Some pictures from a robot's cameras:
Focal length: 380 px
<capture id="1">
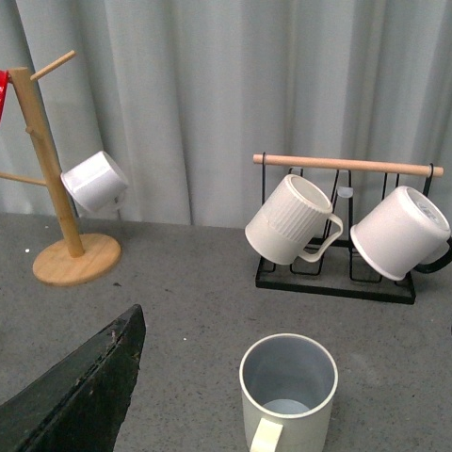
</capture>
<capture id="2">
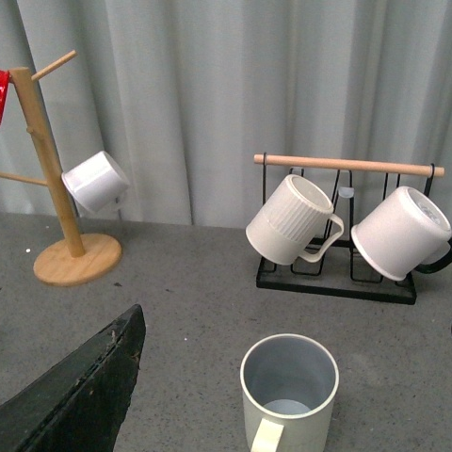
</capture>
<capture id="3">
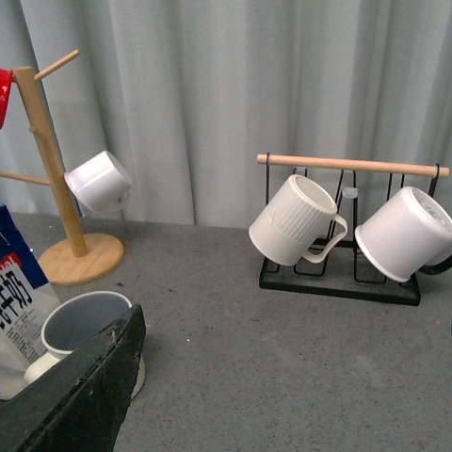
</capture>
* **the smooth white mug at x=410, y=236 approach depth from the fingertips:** 298 mm
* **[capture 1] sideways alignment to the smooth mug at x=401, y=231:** right 156 mm
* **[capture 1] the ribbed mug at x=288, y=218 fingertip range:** 371 mm
